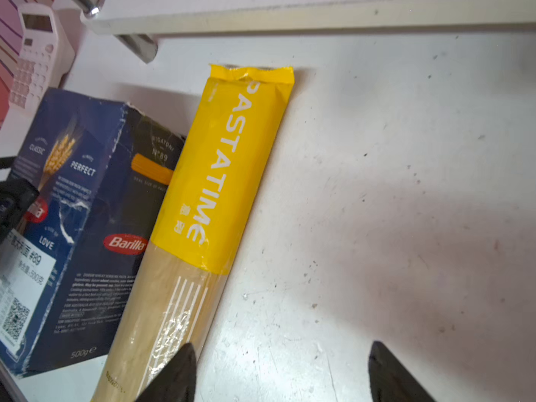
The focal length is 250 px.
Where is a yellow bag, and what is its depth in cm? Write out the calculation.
Location: (222, 160)
Edge pixels: (150, 236), (231, 266)
Size in the image = √((231 − 150)² + (266 − 236)²) = 86 px
Physical size ≈ 7.2 cm
Distance from the camera = focal length × physical size / size in the image = 250 × 7.2 / 86 = 20.9 cm
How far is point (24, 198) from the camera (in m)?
0.188
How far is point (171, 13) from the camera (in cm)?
19.6
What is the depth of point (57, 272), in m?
0.178
